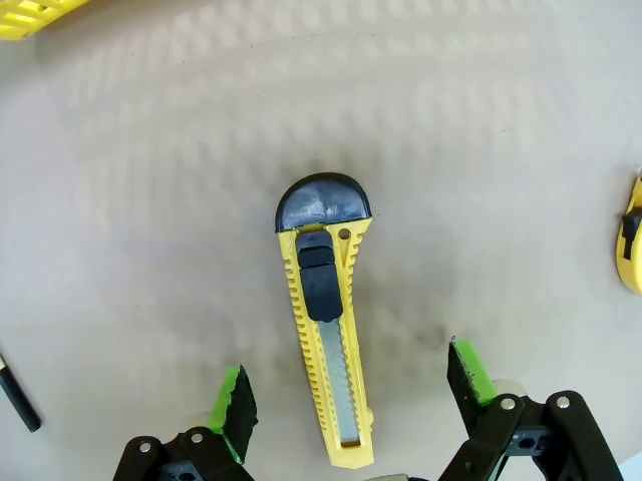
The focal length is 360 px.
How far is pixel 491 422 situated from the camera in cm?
8.0

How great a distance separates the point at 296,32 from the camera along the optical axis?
0.425 ft

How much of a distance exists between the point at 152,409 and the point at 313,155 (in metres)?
0.156

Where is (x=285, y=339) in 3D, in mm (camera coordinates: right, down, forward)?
(-15, 42, 157)

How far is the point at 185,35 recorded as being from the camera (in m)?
0.131

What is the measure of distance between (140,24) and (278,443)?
0.217 metres

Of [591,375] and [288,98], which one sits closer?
[288,98]

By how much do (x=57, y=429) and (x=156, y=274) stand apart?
6.37 inches

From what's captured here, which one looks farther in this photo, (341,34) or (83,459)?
(83,459)

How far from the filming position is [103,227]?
15.0 cm

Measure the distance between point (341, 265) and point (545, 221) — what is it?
0.095 metres

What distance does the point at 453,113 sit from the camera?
0.134m

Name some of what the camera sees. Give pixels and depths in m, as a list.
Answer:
- yellow-and-black utility knife (326, 332): 0.142 m

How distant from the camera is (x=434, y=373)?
0.158 meters

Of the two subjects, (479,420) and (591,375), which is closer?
(479,420)

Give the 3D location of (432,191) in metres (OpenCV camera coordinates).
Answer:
(0.046, -0.021, 0.141)

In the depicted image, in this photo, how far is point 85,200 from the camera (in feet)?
0.483

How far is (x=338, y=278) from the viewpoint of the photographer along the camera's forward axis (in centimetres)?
13.6
